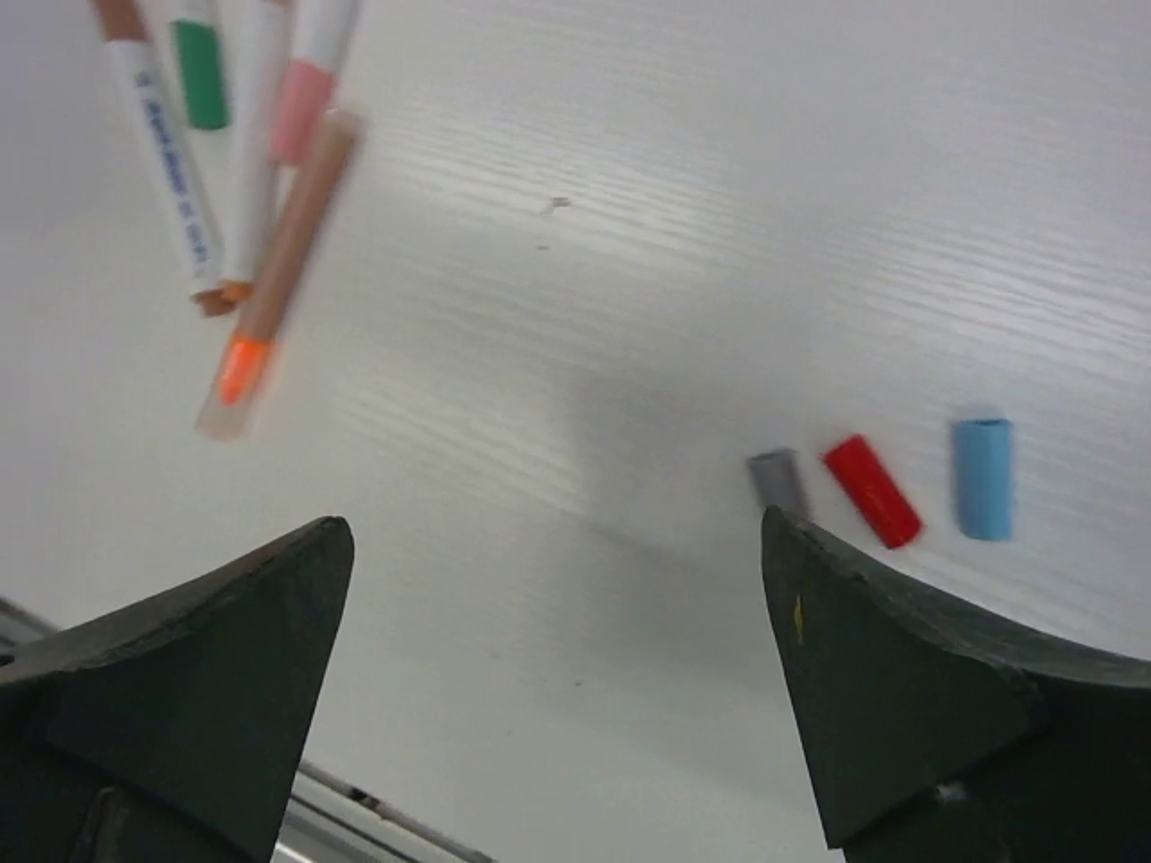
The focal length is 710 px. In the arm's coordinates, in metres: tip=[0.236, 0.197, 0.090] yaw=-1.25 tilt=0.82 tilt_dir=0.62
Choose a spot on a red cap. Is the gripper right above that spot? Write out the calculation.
Red cap: at (853, 462)
Spot straight below the gripper: (630, 479)
Gap right in the image: about 0.062 m
Gap up in the image: about 0.008 m
Image right, in the arm's axes = (cos(yaw), sin(yaw)) = (cos(-1.25), sin(-1.25)) = (0.315, -0.949)
Image up, in the arm's axes = (-sin(yaw), cos(yaw)) = (0.949, 0.315)
Move = gap right * image right + gap up * image up = 0.062 * (0.315, -0.949) + 0.008 * (0.949, 0.315) = (0.027, -0.056) m
New position = tip + move = (0.236, 0.197) + (0.027, -0.056) = (0.263, 0.141) m
Length of the move = sqrt(0.027^2 + (-0.056)^2) = 0.062 m
Lined up (within 0.02 m)? 0.062 >= 0.02, so no
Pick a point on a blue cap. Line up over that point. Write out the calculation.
Blue cap: at (981, 448)
Spot straight below the gripper: (630, 479)
Gap right in the image: about 0.092 m
Gap up in the image: about 0.013 m
Image right, in the arm's axes = (cos(yaw), sin(yaw)) = (cos(-1.25), sin(-1.25)) = (0.315, -0.949)
Image up, in the arm's axes = (-sin(yaw), cos(yaw)) = (0.949, 0.315)
Move = gap right * image right + gap up * image up = 0.092 * (0.315, -0.949) + 0.013 * (0.949, 0.315) = (0.041, -0.083) m
New position = tip + move = (0.236, 0.197) + (0.041, -0.083) = (0.277, 0.114) m
Length of the move = sqrt(0.041^2 + (-0.083)^2) = 0.093 m
Lined up before the move (within 0.02 m)? 0.093 >= 0.02, so no
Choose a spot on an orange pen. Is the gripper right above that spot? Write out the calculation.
Orange pen: at (337, 133)
Spot straight below the gripper: (630, 479)
Gap right in the image: about -0.088 m
Gap up in the image: about 0.106 m
Image right, in the arm's axes = (cos(yaw), sin(yaw)) = (cos(-1.25), sin(-1.25)) = (0.315, -0.949)
Image up, in the arm's axes = (-sin(yaw), cos(yaw)) = (0.949, 0.315)
Move = gap right * image right + gap up * image up = -0.088 * (0.315, -0.949) + 0.106 * (0.949, 0.315) = (0.073, 0.117) m
New position = tip + move = (0.236, 0.197) + (0.073, 0.117) = (0.309, 0.314) m
Length of the move = sqrt(0.073^2 + 0.117^2) = 0.138 m
Lined up (within 0.02 m)? 0.138 >= 0.02, so no
